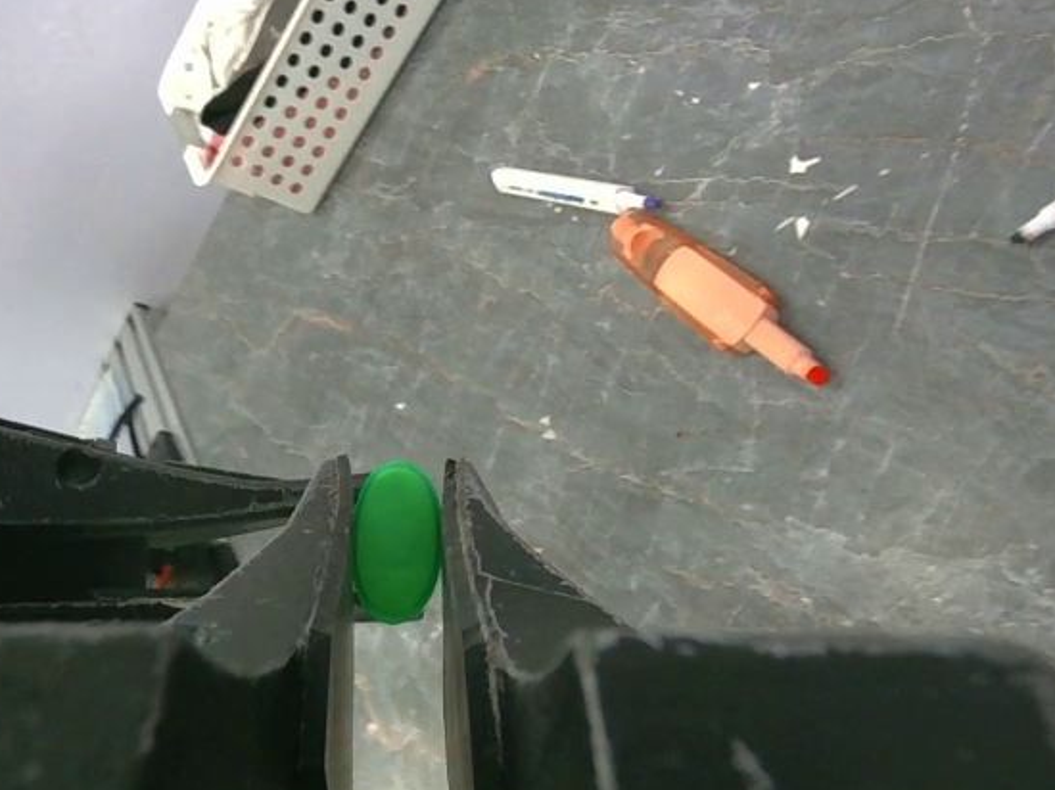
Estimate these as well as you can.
### Suppose a laser rangefinder on the camera measures both. Which reflection returns sooner, the white pen located at (610,198) or the chunky green pen cap located at (396,507)?
the chunky green pen cap

### If you spun the picture half a turn, which of the chunky green pen cap located at (396,507) or the white pen located at (610,198) would sit lower in the frame?
the white pen

### If y coordinates were measured upward from the bottom edge of the photo, which of the chunky green pen cap located at (396,507) or the orange marker located at (712,294) would have the smaller y?
the chunky green pen cap

### Were the orange marker located at (712,294) and the chunky green pen cap located at (396,507) swapped, would the camera then see the orange marker located at (712,294) to the left or right of the chunky green pen cap located at (396,507)?
left

### If something struck the orange marker located at (712,294) on its left as seen in the photo, would the orange marker located at (712,294) move toward the edge or the middle of the frame?
the edge

### To slide the chunky green pen cap located at (396,507) until it touches the white pen located at (610,198), which way, right or left, must the chunky green pen cap located at (396,507) be pushed as seen in the image?
right

